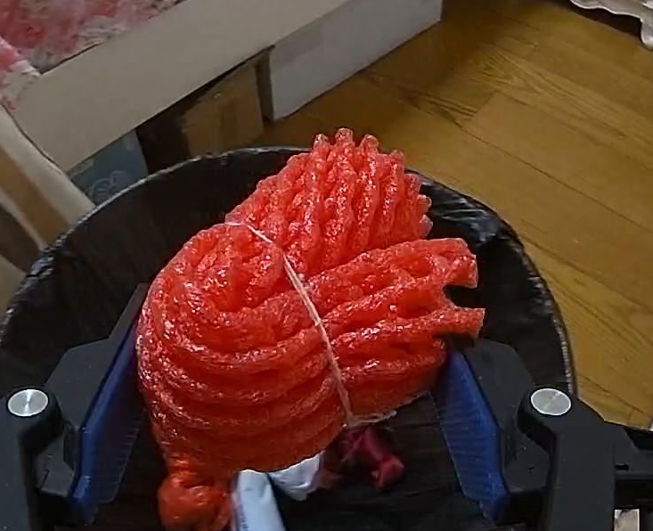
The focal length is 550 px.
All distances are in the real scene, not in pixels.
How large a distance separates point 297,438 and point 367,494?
208mm

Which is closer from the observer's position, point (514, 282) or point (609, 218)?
point (514, 282)

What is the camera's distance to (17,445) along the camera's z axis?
67 mm

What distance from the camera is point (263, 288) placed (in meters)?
0.09

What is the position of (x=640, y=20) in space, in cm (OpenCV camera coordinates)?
(95.6, -67.6, 132.2)

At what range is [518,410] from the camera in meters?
0.08

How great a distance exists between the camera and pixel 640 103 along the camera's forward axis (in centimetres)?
120.6

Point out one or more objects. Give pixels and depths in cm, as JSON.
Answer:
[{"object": "black-lined trash bin", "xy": [541, 298], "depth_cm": 24.7}]

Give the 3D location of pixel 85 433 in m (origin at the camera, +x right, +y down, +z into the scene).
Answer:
(-0.035, 0.027, 0.075)

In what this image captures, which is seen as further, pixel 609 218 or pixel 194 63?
pixel 609 218

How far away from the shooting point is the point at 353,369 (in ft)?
0.30

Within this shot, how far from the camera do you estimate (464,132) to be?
3.749 feet

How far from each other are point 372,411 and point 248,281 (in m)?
0.03

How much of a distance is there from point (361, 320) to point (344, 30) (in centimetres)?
115.4

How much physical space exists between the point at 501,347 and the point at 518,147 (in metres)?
1.11

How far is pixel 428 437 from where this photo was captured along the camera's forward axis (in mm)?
273

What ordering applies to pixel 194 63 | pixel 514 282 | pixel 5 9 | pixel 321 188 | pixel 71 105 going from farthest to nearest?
pixel 194 63, pixel 71 105, pixel 5 9, pixel 514 282, pixel 321 188

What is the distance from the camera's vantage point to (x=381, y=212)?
110 millimetres
